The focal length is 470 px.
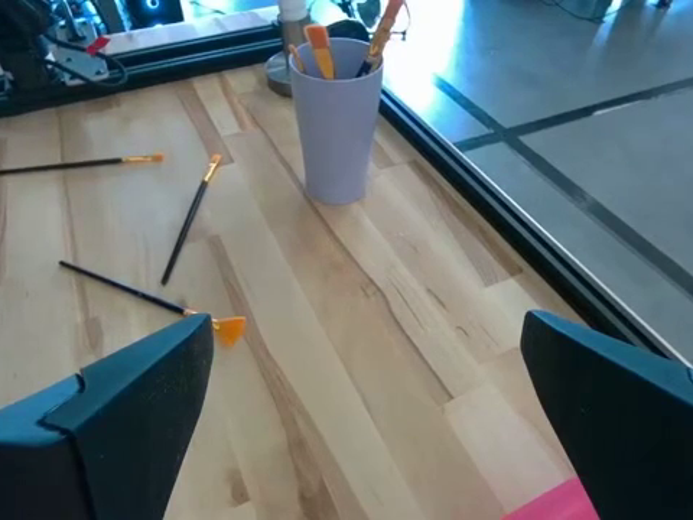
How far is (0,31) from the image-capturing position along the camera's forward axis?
48.8 cm

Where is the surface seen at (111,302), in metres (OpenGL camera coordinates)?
(-0.186, -0.034, -0.366)

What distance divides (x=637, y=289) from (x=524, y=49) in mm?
1689

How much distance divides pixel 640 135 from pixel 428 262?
82.60 inches

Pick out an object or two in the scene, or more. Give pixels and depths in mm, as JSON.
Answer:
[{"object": "lilac cup", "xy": [337, 123], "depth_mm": 377}]

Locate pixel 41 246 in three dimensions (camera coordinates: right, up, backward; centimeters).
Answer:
(-27.0, 1.2, -40.5)

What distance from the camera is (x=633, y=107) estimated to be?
217.9cm

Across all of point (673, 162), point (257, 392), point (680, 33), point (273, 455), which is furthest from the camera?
point (680, 33)

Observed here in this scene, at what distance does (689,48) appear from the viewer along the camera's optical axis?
2583 mm

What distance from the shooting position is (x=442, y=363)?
0.336 m

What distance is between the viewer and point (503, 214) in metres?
0.419

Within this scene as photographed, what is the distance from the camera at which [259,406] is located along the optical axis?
1.024ft

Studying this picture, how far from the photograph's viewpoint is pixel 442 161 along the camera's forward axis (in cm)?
47.5

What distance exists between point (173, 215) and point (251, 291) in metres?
0.121

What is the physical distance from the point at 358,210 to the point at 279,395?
0.195 meters

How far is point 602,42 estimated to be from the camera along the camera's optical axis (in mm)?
2654

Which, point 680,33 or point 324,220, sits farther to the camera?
point 680,33

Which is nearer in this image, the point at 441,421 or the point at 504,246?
the point at 441,421
